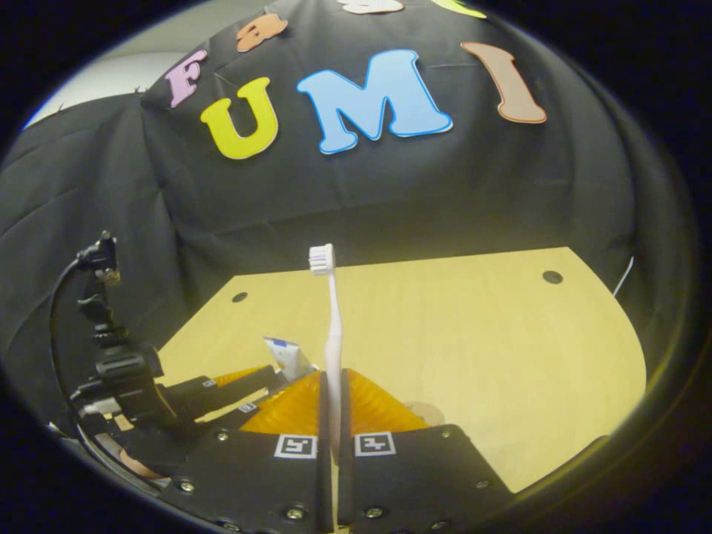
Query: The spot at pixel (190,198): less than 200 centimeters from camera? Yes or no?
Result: Yes
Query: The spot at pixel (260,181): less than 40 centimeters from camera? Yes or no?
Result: No
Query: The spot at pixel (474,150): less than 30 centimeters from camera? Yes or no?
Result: No
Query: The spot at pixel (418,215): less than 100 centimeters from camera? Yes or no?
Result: Yes
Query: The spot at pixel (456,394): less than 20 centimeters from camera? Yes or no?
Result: No
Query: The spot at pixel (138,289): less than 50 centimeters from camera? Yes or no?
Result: No
